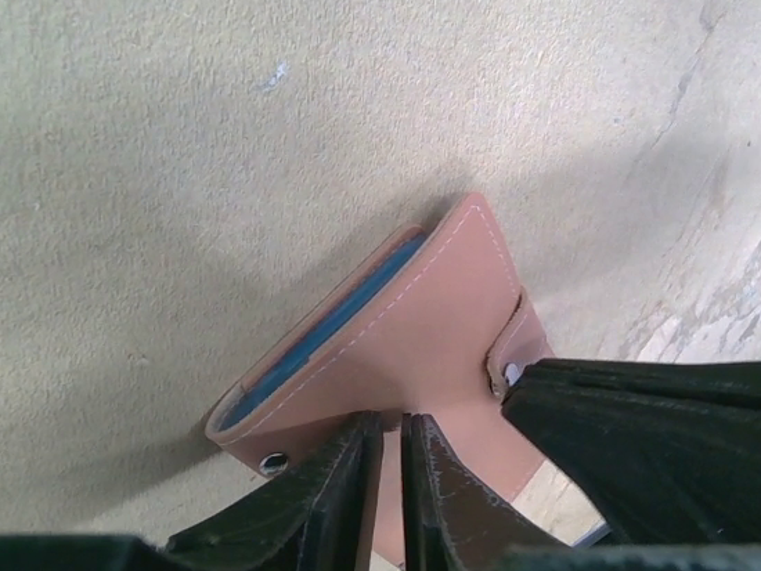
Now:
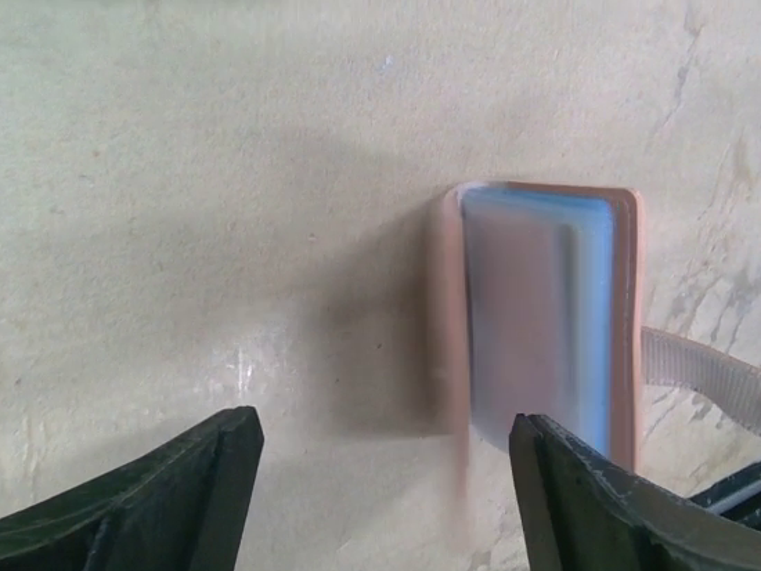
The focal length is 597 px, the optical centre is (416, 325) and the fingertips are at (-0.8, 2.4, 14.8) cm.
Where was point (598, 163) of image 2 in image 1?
[567, 205]
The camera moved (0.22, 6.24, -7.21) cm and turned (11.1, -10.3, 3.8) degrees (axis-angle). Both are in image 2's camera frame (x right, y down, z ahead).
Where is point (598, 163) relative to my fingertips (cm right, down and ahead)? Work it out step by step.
Same point in image 1: (567, 205)
Lens distortion: small
With the camera's turn undone = (567, 205) rotated by (-11.1, 10.3, -3.8) degrees = (678, 305)
Parallax in y = 305 - 163 = 142 px
Pixels from centre = 305 - 325 = -20 px
Depth = (focal length * move down - pixels from centre * move ahead) / parallax = (597 * 6.24 - (-20) * (-7.21)) / 142 = (3725.28 - 144.2) / 142 = 3581.08 / 142 = 25.2 cm
Right of the camera = (x - centre x) * depth / focal length = (598 - 416) * 25.2 / 597 = 7.7 cm
Down from the camera = (y - centre y) * depth / focal length = (163 - 325) * 25.2 / 597 = -6.8 cm
Offset = (right, down, depth) - fingertips = (7.7, -6.8, 25.2) - (-0.8, 2.4, 14.8) = (8.5, -9.2, 10.4) cm
Would closing now pinch that exact spot? no
